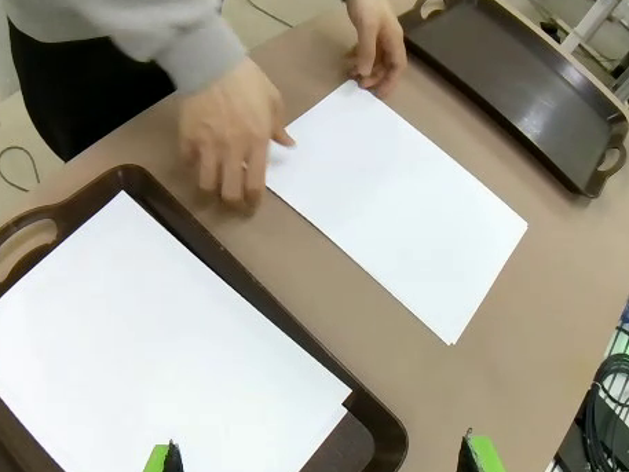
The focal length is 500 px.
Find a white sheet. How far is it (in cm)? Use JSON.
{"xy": [362, 175], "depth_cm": 55.3}
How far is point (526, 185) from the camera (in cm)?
61.8
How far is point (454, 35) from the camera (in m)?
0.699
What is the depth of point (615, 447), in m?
0.657
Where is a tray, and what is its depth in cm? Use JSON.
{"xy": [354, 464], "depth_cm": 43.1}
